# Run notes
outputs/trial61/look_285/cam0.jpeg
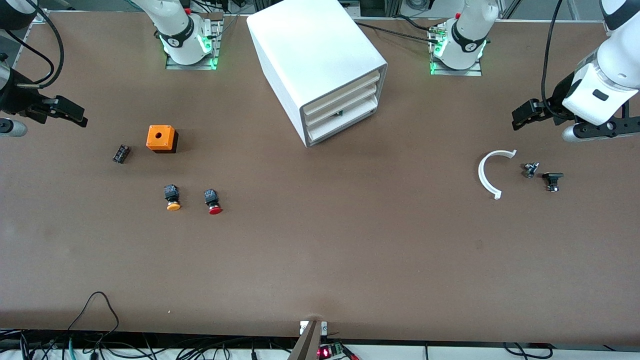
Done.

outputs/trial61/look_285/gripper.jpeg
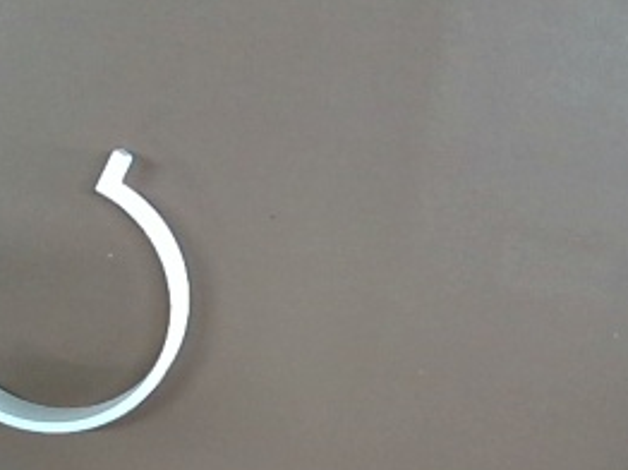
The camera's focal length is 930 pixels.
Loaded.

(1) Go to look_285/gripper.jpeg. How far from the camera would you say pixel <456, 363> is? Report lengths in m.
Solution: around 0.562 m
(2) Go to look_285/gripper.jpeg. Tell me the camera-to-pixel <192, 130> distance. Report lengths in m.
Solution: around 0.547 m
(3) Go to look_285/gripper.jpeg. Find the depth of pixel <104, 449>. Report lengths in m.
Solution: around 0.573 m
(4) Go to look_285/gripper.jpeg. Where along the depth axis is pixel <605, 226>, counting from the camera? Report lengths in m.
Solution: around 0.550 m
